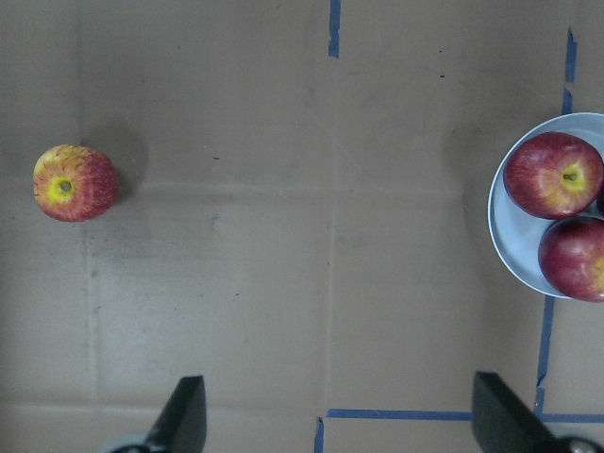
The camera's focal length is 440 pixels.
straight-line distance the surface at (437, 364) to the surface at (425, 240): 135 mm
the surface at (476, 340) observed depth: 462 mm
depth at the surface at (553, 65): 430 mm
